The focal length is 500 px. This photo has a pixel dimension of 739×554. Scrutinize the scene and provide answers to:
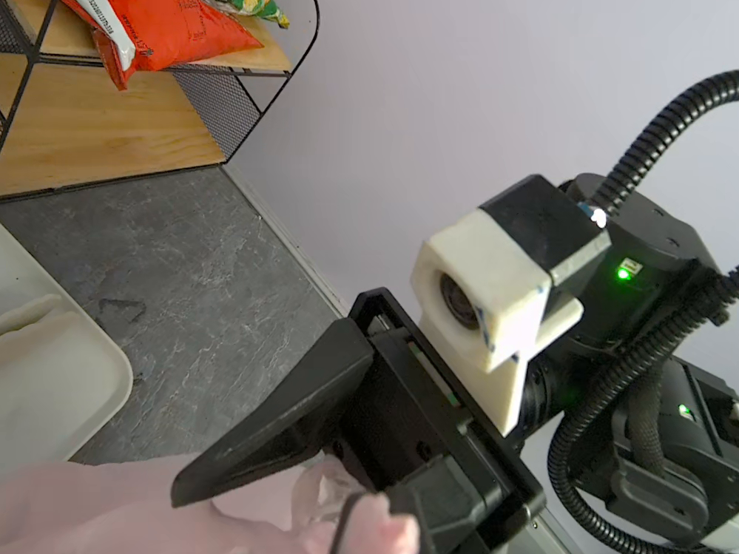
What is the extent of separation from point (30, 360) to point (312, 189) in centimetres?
38.7

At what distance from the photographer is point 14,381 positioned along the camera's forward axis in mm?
371

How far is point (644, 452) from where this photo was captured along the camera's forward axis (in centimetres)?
23.4

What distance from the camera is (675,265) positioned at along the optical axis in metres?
0.204

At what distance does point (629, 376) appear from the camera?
8.90 inches

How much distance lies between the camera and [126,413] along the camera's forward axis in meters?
0.421

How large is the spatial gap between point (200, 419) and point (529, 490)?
35.7 cm

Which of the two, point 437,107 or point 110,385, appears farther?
point 437,107

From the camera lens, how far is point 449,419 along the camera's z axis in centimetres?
18.3

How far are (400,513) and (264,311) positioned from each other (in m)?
0.509

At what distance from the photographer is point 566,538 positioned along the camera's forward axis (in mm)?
751

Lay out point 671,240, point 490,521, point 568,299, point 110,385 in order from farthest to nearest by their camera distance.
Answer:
point 110,385 → point 671,240 → point 490,521 → point 568,299

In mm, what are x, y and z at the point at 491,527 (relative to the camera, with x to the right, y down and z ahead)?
(43, 81, 181)

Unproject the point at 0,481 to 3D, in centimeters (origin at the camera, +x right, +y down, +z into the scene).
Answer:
(-24.3, 12.4, 33.8)

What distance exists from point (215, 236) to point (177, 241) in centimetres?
5.2

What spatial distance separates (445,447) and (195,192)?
50.7 centimetres

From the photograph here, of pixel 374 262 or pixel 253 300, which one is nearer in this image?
pixel 253 300

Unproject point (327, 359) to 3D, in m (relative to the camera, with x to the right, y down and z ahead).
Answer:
(-0.016, 0.029, 0.196)

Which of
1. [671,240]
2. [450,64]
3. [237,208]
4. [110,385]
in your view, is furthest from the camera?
[237,208]

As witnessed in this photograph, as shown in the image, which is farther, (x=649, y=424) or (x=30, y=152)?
(x=30, y=152)

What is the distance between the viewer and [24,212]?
439 millimetres

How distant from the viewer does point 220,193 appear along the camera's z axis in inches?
24.66

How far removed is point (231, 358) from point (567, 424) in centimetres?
36.1
